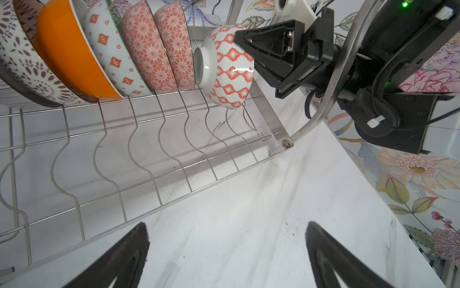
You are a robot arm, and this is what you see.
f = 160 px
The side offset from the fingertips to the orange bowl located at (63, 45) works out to 15.5 cm left.
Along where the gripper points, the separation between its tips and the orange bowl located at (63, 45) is 11.5 cm.
